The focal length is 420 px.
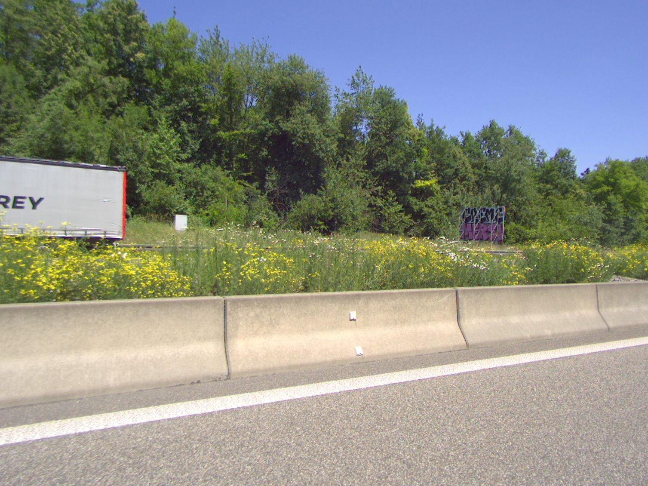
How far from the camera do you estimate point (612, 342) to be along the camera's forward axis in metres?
6.86

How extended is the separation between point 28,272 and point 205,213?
27.8 metres

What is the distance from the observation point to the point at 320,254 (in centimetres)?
623

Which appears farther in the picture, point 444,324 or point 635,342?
point 635,342

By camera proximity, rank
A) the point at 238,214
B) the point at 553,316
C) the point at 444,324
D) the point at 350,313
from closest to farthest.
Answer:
the point at 350,313, the point at 444,324, the point at 553,316, the point at 238,214

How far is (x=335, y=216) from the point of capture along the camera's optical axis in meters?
36.6

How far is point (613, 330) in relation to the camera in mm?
7839

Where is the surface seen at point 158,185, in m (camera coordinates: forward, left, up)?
(18.25, 7.30, 2.44)

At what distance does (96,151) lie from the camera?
25.3m

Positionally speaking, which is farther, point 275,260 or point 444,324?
point 444,324

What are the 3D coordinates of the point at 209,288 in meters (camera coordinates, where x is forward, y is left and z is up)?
(5.49, 1.52, -0.58)

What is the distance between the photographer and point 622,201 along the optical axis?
65.5m

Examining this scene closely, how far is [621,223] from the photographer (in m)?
64.8

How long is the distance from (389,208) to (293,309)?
1559 inches

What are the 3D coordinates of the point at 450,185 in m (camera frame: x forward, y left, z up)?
(50.38, -14.71, 6.47)

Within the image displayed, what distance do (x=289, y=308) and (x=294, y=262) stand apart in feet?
3.86

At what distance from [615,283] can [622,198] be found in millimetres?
72715

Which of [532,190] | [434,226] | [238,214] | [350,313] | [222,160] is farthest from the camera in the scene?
[532,190]

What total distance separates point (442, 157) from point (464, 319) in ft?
164

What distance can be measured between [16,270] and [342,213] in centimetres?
3330

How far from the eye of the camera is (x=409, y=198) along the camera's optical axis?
50190 millimetres

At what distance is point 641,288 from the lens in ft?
29.5

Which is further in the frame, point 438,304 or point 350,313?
point 438,304
